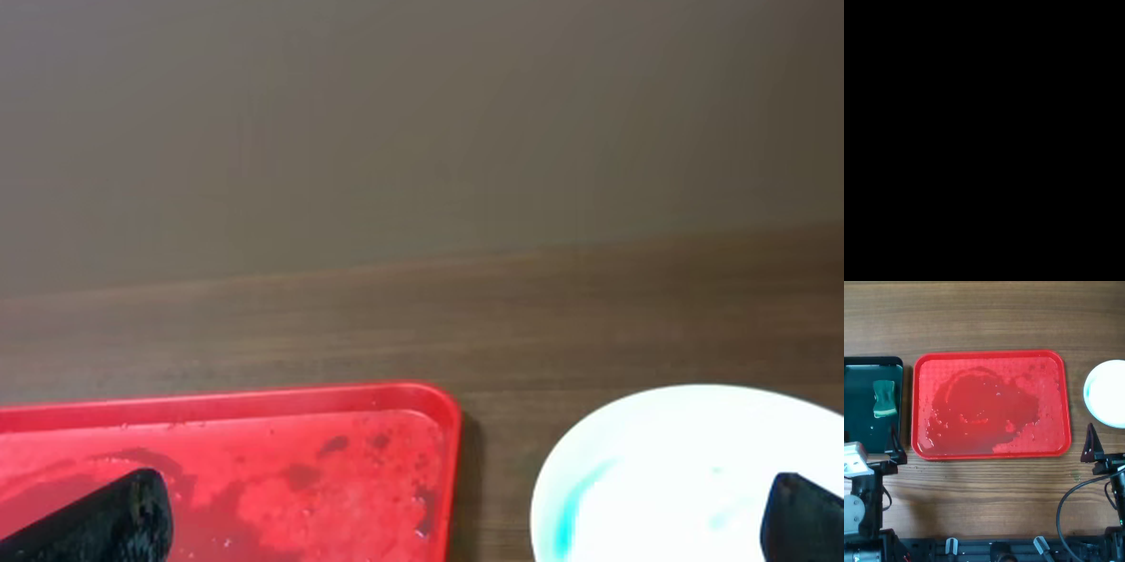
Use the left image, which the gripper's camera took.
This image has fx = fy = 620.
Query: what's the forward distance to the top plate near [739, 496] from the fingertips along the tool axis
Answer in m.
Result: About 0.16m, forward only.
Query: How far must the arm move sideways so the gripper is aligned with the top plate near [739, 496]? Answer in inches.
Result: It's 5in to the right.
